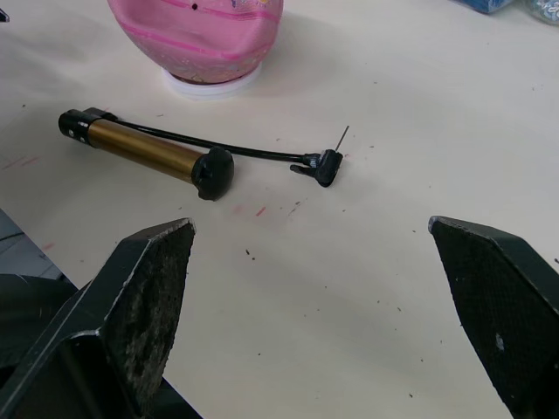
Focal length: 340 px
<question>is the surface at (234, 29) further away than 20 centimetres from cam
Return a boolean.</question>
<answer>True</answer>
<question>Camera-to-surface at (28, 298) range (centimetres)? Leave out the unit.</question>
<answer>41.2</answer>
<question>is the camera less than 20 centimetres away from the surface at (261, 42)
Return a boolean.</question>
<answer>False</answer>
<question>What's the depth to the surface at (196, 391) (centimetres)? Leave out the unit.</question>
<answer>20.7</answer>
<question>Find the depth of the surface at (323, 224). I need it in centimetres. Leave out the unit.</question>
<answer>27.4</answer>
<question>how far away is the surface at (143, 128) from the surface at (28, 298)
I need it in centimetres. Leave out the unit.</question>
<answer>26.5</answer>
